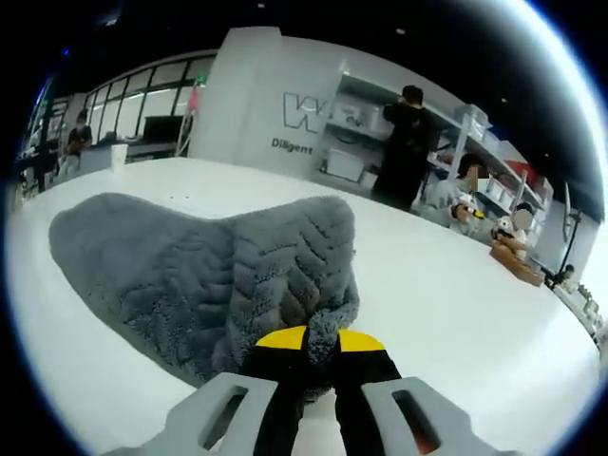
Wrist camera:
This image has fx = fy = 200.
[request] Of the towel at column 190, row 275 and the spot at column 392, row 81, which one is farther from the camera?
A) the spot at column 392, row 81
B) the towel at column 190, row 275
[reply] A) the spot at column 392, row 81
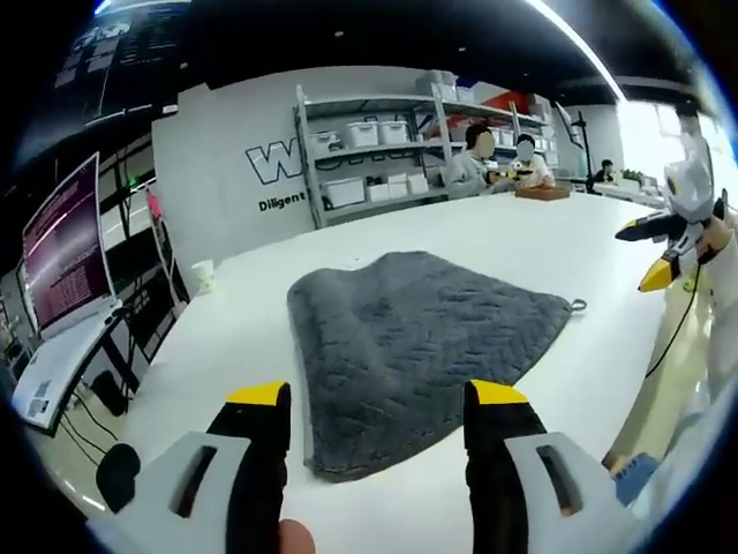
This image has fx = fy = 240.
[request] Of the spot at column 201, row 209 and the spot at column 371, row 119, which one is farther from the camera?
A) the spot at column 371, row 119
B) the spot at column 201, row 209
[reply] A) the spot at column 371, row 119
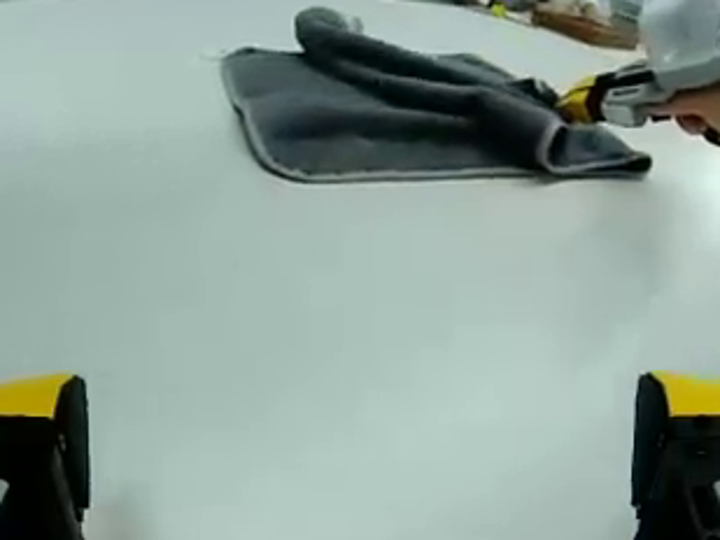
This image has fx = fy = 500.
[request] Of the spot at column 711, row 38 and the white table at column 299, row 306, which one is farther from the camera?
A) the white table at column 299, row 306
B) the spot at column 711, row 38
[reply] B) the spot at column 711, row 38
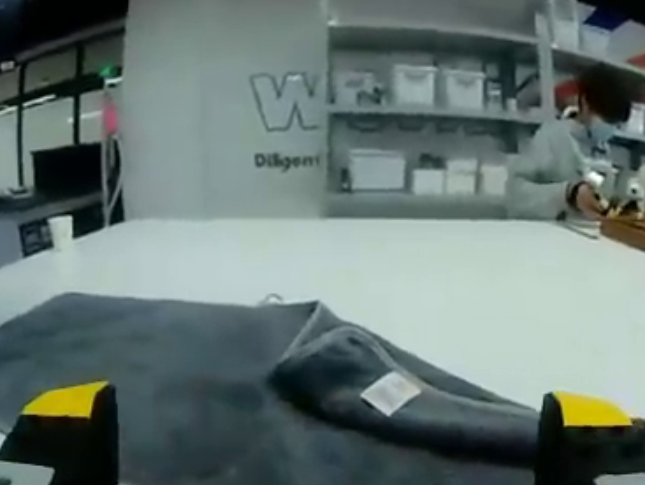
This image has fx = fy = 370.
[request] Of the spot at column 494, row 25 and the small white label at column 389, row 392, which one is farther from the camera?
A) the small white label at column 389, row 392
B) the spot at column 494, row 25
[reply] B) the spot at column 494, row 25
